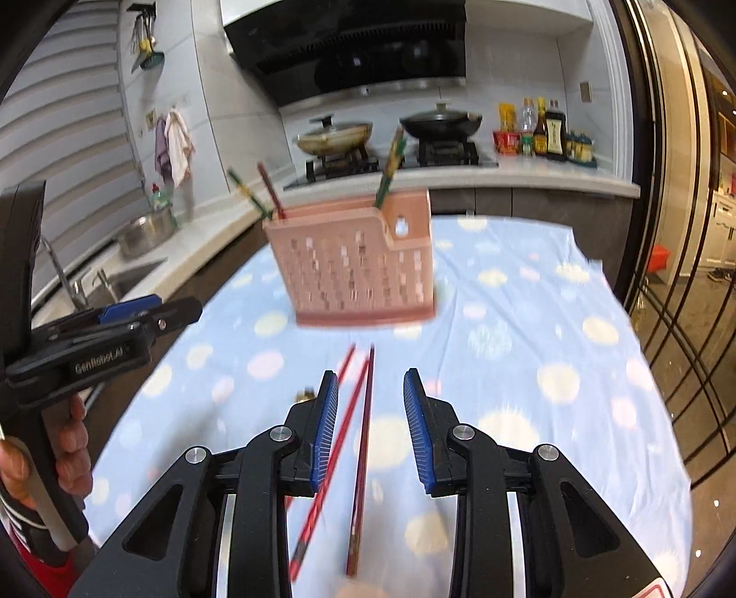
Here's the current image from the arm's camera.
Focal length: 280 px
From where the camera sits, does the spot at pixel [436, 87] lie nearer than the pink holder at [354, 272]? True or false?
false
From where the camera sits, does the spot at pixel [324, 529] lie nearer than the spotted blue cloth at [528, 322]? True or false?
true
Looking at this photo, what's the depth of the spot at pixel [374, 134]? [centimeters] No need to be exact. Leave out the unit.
118
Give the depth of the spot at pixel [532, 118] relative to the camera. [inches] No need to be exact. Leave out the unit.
36
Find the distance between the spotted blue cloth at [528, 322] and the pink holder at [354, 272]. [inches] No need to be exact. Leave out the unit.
9
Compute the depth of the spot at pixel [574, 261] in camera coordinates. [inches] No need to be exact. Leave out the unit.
16
